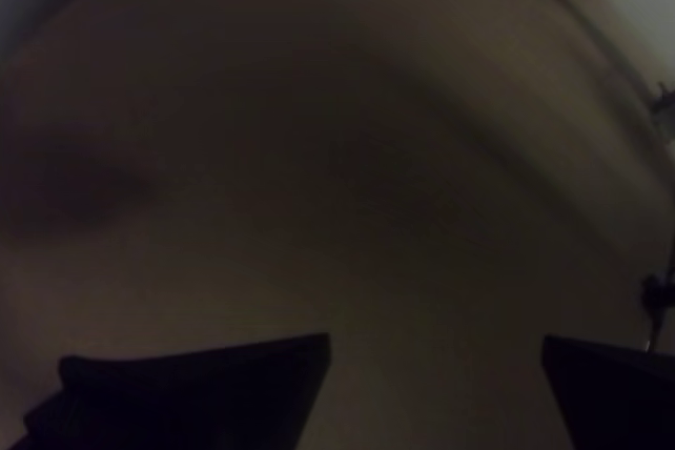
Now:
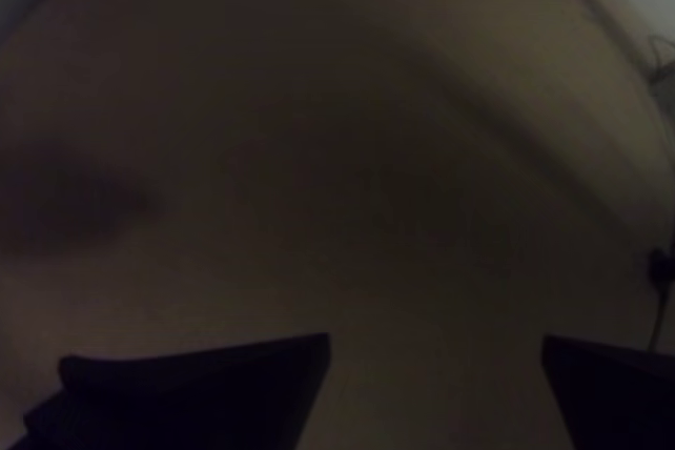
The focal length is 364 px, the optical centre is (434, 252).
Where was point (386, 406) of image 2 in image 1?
[374, 416]
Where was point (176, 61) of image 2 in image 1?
[191, 77]
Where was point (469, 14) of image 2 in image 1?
[473, 42]
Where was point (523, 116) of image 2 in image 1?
[521, 143]
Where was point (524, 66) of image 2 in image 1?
[524, 94]
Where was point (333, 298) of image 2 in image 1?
[329, 310]
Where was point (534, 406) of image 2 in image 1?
[521, 425]
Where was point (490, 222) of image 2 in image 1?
[483, 245]
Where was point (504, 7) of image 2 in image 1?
[507, 36]
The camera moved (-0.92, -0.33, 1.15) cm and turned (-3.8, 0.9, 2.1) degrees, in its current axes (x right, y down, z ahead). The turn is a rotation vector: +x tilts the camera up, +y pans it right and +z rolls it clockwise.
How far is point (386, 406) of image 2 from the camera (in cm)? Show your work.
Match in image 1: (374, 416)
Lens distortion: too large to triangulate
Depth by eye: about 22.2 cm
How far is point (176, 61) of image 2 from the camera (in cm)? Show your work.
Match in image 1: (191, 77)
Lens distortion: too large to triangulate
Depth by eye: about 19.5 cm
